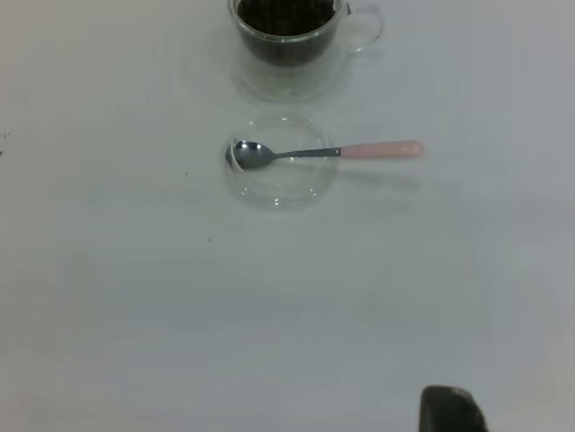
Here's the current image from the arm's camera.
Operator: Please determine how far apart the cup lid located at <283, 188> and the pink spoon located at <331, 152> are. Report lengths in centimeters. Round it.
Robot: Best guess: 5 centimeters.
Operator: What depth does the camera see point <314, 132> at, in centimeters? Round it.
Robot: I'd say 57 centimeters.
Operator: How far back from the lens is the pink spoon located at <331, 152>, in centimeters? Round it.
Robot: It's roughly 56 centimeters from the lens.
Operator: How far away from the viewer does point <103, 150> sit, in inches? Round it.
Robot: About 22 inches.
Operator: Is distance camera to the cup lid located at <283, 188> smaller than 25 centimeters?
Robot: No
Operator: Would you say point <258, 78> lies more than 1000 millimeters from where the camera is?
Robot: No
